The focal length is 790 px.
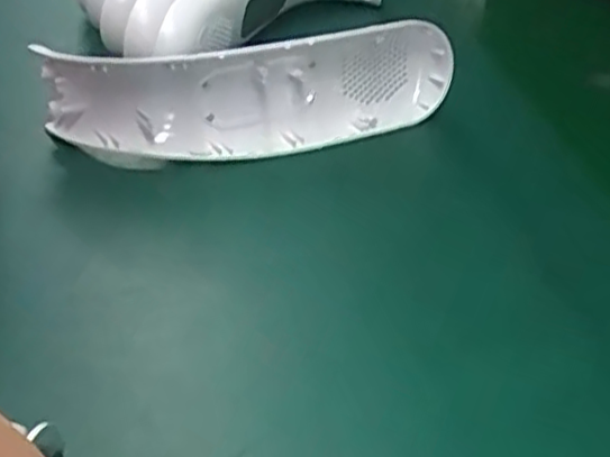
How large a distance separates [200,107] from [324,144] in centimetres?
6.2

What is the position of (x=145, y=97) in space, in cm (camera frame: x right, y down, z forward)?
(-7.4, -6.1, 36.7)

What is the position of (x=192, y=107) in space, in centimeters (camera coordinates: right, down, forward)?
(-5.3, -5.7, 37.4)

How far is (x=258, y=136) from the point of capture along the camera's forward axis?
1.257 ft

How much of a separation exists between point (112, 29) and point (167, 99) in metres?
0.08

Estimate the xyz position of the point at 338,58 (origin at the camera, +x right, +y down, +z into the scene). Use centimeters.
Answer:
(1.7, -8.3, 38.7)

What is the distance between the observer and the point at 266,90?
1.260 ft

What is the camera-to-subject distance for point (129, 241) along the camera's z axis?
1.287 feet

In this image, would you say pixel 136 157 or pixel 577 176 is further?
pixel 577 176

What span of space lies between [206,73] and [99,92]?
54mm

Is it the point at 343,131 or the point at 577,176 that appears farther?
the point at 577,176

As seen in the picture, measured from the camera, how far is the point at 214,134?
376mm

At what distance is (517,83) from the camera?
513mm

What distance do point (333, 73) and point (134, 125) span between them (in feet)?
0.33

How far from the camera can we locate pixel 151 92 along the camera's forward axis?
14.54 inches

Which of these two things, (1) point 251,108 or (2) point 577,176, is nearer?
(1) point 251,108

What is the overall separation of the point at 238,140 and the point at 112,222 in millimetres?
75

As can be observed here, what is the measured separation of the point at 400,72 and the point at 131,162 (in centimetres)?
14.3

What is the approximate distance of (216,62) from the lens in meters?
0.35

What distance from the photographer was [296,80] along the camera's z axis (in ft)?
1.26

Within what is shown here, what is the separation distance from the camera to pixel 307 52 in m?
0.37
